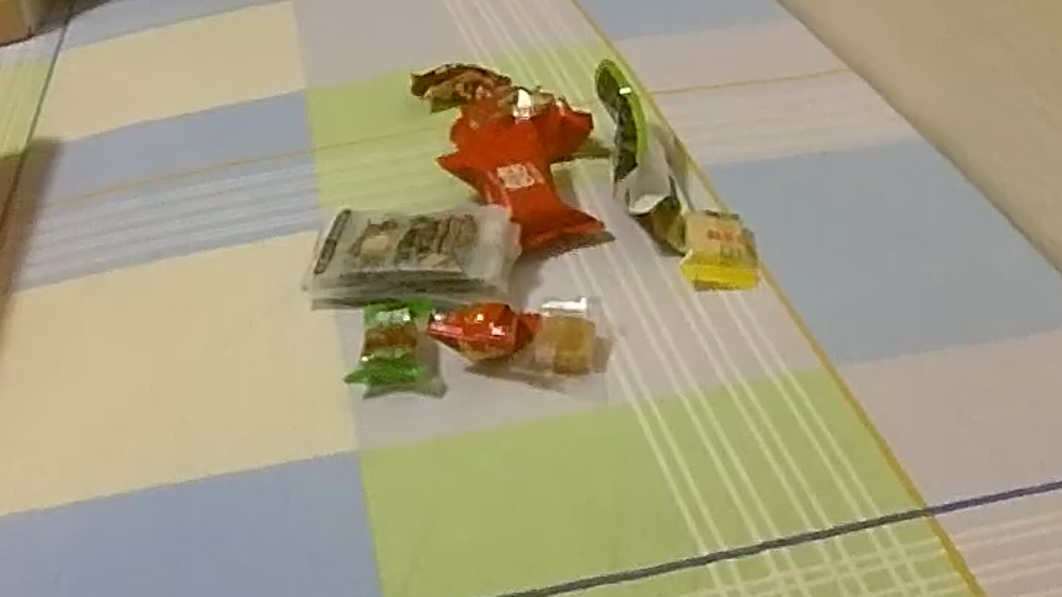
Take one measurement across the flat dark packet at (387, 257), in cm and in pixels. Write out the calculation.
Actual size ≈ 8.5 cm
Edge pixels: (313, 261), (520, 252)
Apparent size = sqrt((520 - 313)^2 + (261 - 252)^2) = 207 px
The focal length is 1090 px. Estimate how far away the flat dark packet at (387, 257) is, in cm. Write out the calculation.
Depth = focal length * actual size / apparent size = 1090 * 8.5 / 207 = 44.8 cm
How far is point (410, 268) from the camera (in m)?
0.422
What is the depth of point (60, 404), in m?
0.411
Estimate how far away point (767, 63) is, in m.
0.573
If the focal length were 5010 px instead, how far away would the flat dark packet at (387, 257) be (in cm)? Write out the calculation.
Depth = focal length * actual size / apparent size = 5010 * 8.5 / 207 = 205.7 cm
